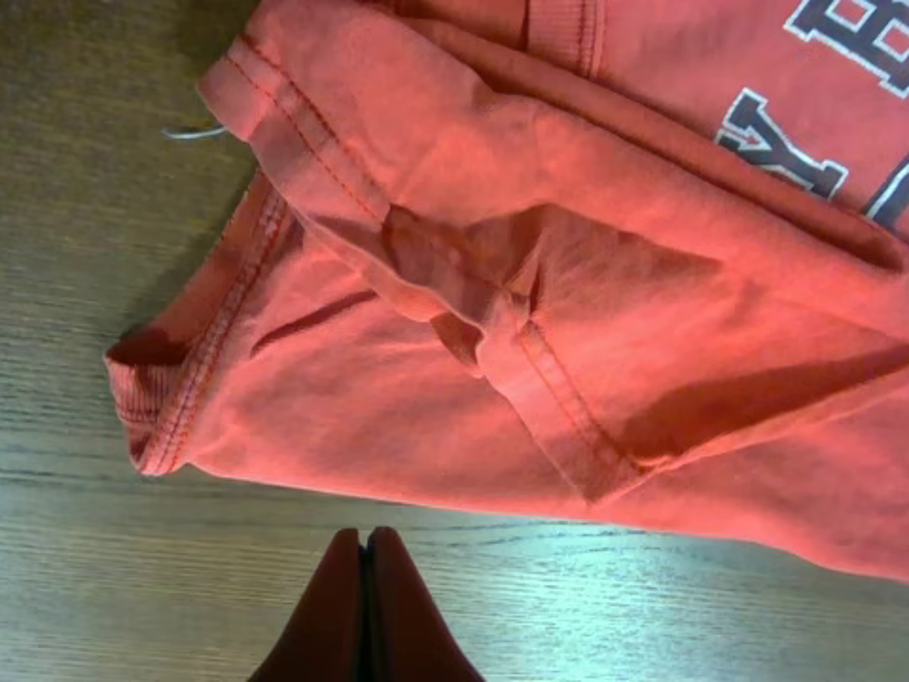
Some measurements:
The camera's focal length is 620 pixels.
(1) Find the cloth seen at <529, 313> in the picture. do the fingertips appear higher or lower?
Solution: lower
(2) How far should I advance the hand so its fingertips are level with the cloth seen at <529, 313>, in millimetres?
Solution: roughly 77 millimetres
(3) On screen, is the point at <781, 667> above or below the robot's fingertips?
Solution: below
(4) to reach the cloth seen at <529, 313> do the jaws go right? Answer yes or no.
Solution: yes
